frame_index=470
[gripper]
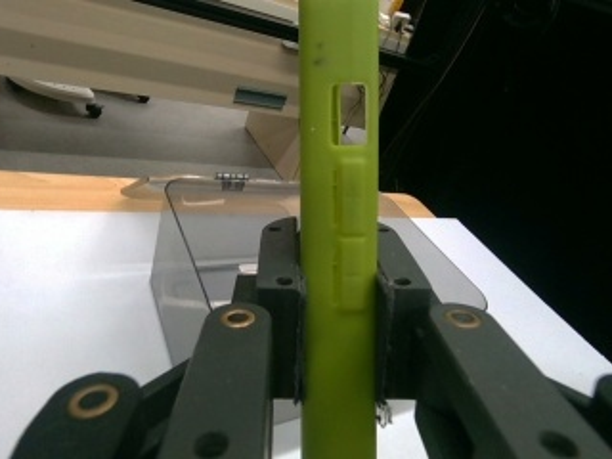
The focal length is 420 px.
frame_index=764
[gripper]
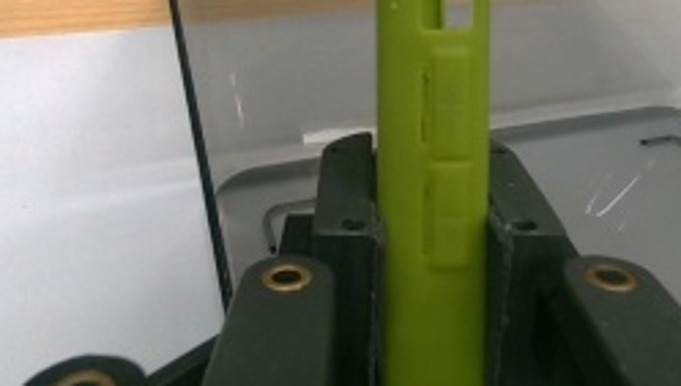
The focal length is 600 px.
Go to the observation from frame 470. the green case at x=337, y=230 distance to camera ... 8 cm
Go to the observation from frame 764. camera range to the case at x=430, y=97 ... 7 cm
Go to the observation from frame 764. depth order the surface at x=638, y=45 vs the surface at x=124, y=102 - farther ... the surface at x=638, y=45
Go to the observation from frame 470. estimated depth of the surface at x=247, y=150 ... 206 cm
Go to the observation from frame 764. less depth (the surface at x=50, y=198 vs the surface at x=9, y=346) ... the surface at x=9, y=346
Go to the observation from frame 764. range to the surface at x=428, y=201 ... 7 cm
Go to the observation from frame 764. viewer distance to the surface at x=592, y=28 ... 30 cm
